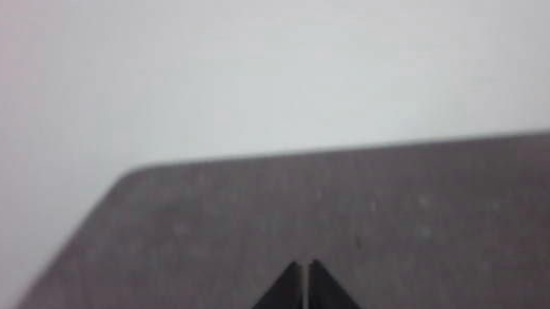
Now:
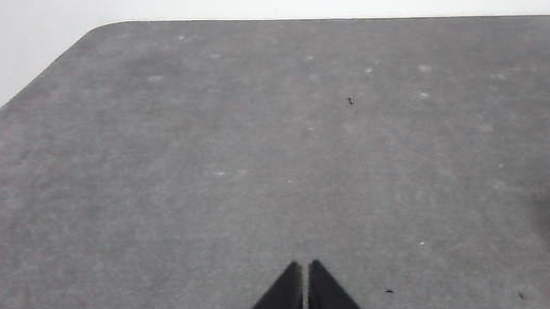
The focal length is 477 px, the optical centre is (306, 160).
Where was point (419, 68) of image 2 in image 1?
[419, 200]
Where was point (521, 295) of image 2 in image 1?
out of view
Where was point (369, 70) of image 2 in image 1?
[373, 205]
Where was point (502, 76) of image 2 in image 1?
[496, 206]
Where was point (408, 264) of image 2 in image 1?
out of view
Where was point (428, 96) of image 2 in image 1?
[428, 232]
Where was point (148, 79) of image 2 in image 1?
[173, 229]
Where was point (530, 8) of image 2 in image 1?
[519, 128]
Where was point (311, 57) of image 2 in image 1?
[320, 194]
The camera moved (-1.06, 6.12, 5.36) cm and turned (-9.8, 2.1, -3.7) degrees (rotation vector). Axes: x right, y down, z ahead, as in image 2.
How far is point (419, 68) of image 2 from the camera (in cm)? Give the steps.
In image 1: (419, 200)
Lens distortion: small
Corrected for the turn = (419, 200) rotated by (9.8, -2.1, 3.7) degrees = (400, 125)
Disparity in y = 125 − 68 = 57 px
Pixels from centre = 125 − 160 = -35 px
Depth = (focal length × move down − pixels from centre × move ahead) ÷ disparity = (477 × 6.12 − (-35) × 5.36) ÷ 57 = (2919.24 − (-187.6)) ÷ 57 = 3106.84 ÷ 57 = 54.5 cm
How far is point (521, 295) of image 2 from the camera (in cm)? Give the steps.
In image 1: out of view, so can't triangulate
Estimated depth ≈ 26.7 cm
